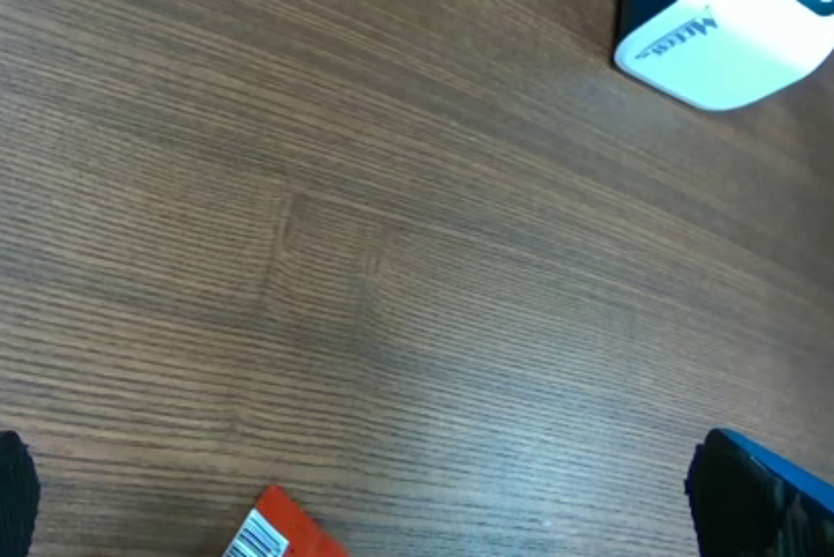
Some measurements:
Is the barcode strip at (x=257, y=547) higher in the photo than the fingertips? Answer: No.
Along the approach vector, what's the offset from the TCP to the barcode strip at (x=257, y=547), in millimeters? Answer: Close to 65 millimeters.
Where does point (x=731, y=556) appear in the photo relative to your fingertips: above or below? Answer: Point (x=731, y=556) appears below the fingertips in the photo.
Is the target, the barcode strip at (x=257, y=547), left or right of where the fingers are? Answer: For the barcode strip at (x=257, y=547), it's left.
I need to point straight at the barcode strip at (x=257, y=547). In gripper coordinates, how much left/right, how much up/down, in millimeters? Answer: Shift 32 millimeters to the left and 99 millimeters down.
